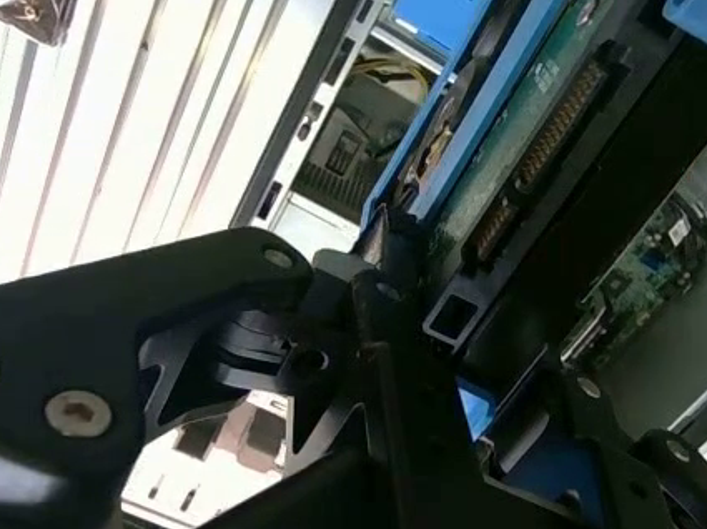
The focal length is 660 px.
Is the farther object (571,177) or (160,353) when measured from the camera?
(571,177)

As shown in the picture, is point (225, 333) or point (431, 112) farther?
point (431, 112)

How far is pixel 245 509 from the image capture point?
0.226ft

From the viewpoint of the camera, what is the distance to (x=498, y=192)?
0.398ft

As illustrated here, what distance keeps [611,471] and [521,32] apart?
0.318 ft

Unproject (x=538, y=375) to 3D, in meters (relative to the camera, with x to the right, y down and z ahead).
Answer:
(0.036, 0.022, 0.126)

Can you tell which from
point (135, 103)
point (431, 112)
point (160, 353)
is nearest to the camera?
point (160, 353)

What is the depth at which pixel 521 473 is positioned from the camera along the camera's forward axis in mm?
115

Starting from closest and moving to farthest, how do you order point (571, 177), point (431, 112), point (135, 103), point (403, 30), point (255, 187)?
point (571, 177) < point (431, 112) < point (403, 30) < point (255, 187) < point (135, 103)

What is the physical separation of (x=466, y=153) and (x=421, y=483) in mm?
93

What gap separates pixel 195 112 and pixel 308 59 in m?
0.226

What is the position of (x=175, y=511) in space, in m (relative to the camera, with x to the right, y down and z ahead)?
(-0.212, 0.296, 0.789)

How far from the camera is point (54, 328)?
7.9 cm

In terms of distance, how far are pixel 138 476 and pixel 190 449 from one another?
0.413 feet

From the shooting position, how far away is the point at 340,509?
0.241 ft

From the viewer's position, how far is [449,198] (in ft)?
0.501

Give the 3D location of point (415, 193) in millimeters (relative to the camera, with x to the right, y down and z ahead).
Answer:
(17, -19, 179)

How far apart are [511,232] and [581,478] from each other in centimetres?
4.6

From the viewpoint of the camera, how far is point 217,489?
0.763 metres

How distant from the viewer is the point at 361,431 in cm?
9.3

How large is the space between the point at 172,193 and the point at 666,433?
0.534 metres

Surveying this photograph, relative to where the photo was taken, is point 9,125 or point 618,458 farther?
point 9,125

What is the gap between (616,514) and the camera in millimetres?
83
